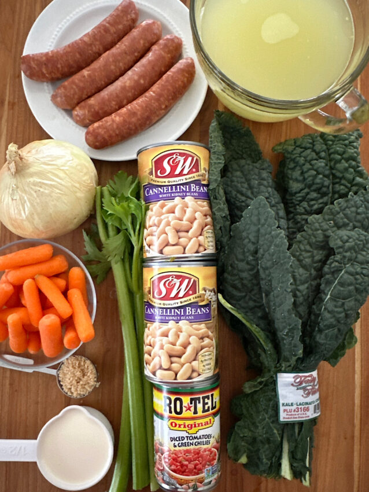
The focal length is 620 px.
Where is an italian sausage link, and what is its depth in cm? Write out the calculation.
Location: (108, 65)
Endpoints: (56, 105), (160, 25)
Apparent size = √((160 - 56)² + (105 - 25)²) = 131 px
Actual size ≈ 14.1 cm
Distance = focal length × actual size / apparent size = 620 × 14.1 / 131 = 66.7 cm
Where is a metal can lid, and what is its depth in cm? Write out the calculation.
Location: (178, 263)
Endpoints: (142, 263), (216, 261)
Apparent size = √((216 - 142)² + (263 - 261)²) = 74 px
Actual size ≈ 7.0 cm
Distance = focal length × actual size / apparent size = 620 × 7.0 / 74 = 58.6 cm
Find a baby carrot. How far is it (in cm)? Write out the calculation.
Location: (38, 270)
Endpoints: (7, 278), (67, 261)
Apparent size = √((67 - 7)² + (278 - 261)²) = 62 px
Actual size ≈ 6.4 cm
Distance = focal length × actual size / apparent size = 620 × 6.4 / 62 = 64.0 cm
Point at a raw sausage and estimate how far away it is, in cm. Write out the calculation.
Location: (131, 83)
Endpoints: (77, 123), (181, 42)
Apparent size = √((181 - 77)² + (123 - 42)²) = 132 px
Actual size ≈ 14.1 cm
Distance = focal length × actual size / apparent size = 620 × 14.1 / 132 = 66.2 cm
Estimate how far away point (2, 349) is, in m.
0.671
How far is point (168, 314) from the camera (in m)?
0.593
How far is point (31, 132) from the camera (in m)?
0.694
